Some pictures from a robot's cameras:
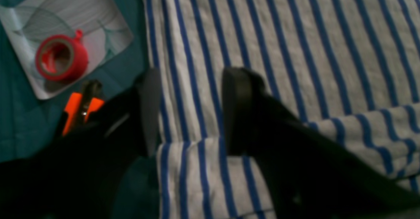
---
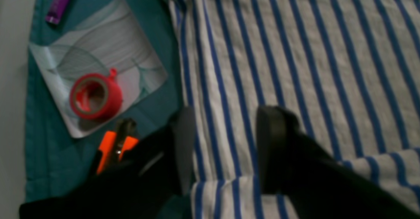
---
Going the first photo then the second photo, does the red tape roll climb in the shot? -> no
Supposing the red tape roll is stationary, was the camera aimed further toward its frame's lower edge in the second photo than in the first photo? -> no
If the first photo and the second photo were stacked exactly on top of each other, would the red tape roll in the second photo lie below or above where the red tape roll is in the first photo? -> below
